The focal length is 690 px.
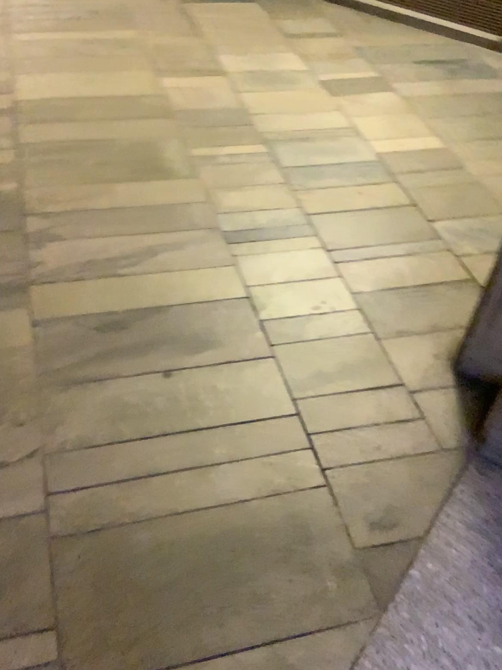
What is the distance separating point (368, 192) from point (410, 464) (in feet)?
3.98

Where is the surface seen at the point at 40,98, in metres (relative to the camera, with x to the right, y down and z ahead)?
(-0.86, -0.96, 2.85)

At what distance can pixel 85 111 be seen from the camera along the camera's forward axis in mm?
2790

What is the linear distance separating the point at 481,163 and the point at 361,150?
47 centimetres

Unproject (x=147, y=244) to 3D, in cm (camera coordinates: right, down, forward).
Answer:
(-32, -28, 216)

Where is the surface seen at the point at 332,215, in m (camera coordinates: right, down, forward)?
(0.28, -0.41, 2.38)

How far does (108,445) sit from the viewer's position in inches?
61.8

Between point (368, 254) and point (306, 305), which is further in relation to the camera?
point (368, 254)

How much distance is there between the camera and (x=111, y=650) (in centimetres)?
124

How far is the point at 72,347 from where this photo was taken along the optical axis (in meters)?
1.80

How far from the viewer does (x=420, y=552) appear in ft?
4.72

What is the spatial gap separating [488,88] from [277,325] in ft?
6.67

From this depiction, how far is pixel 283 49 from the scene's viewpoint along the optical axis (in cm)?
345

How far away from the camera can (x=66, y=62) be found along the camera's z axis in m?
3.12

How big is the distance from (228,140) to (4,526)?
5.87ft

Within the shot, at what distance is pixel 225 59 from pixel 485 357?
85.9 inches

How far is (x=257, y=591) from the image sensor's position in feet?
4.41

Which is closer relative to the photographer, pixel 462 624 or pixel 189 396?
pixel 462 624

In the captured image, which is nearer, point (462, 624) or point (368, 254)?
point (462, 624)

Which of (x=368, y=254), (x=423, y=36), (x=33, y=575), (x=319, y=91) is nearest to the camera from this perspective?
(x=33, y=575)

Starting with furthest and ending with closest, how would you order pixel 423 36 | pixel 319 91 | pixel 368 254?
pixel 423 36 → pixel 319 91 → pixel 368 254

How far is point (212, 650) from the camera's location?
1.25 m

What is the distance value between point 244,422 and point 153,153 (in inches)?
52.1
